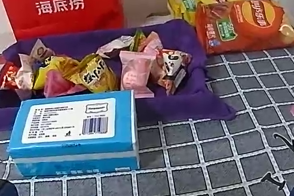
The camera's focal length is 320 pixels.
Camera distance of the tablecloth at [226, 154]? 0.385 meters
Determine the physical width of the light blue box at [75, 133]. 0.098 meters
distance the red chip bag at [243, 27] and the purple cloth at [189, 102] 0.205 meters
